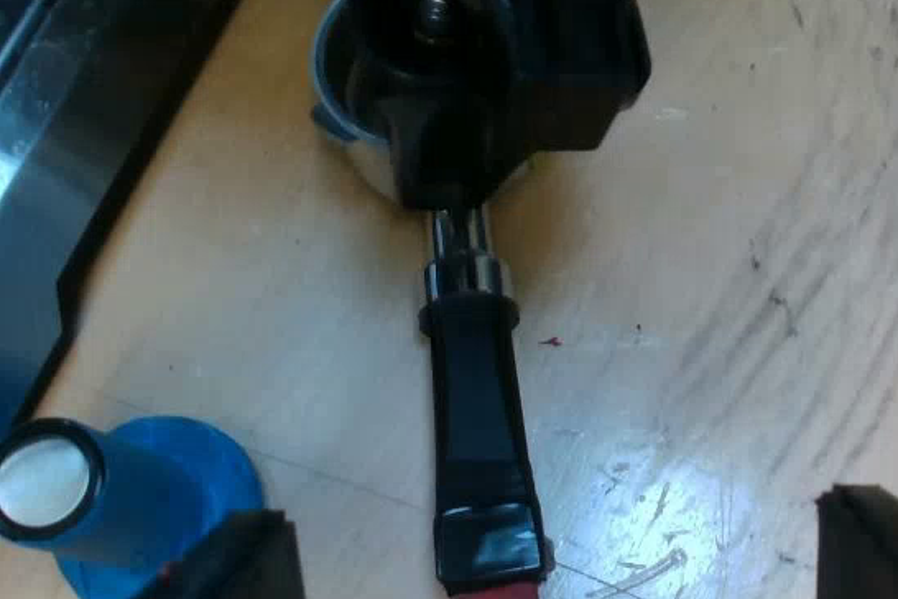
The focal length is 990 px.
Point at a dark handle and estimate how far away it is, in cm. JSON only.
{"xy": [486, 525], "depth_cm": 23.8}
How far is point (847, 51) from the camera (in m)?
0.292
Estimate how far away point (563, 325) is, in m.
0.270
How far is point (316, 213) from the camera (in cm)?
27.9
